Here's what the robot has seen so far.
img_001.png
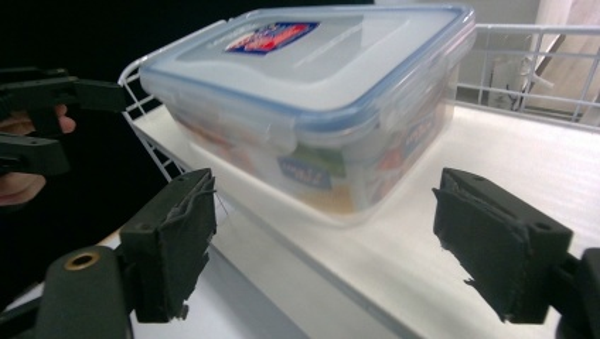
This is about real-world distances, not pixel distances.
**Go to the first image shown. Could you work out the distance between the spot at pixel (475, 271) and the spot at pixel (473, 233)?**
Best guess: 1.1 centimeters.

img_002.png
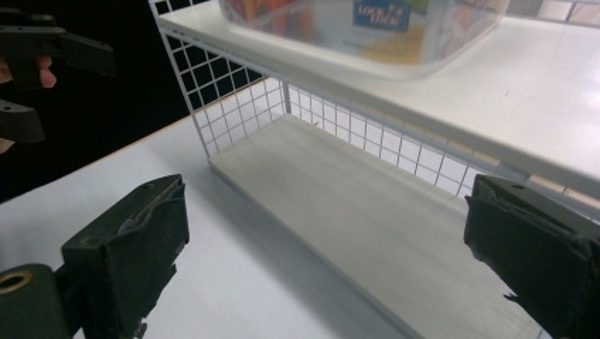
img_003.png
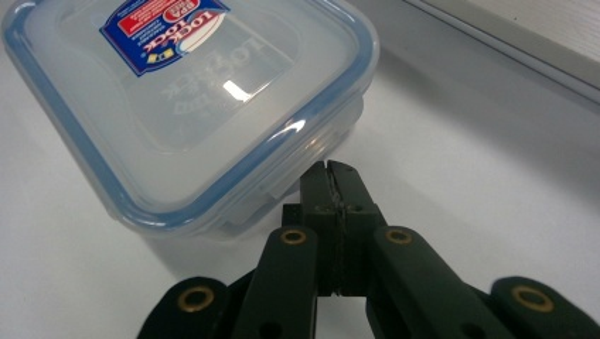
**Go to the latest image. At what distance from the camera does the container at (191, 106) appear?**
It's 8.8 centimeters away.

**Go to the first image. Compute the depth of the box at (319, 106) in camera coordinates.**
11.8 centimeters.

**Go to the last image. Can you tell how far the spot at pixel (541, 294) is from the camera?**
Approximately 5.5 centimeters.

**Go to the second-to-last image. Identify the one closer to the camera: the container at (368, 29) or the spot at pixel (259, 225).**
The container at (368, 29) is nearer.

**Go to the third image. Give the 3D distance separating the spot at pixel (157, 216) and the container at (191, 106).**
I'd say 3.2 centimeters.

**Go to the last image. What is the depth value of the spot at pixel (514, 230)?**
Roughly 11.2 centimeters.

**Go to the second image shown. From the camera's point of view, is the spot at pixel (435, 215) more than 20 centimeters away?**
Yes.

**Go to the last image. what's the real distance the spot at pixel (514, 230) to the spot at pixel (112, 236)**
My estimate is 16.1 centimeters.

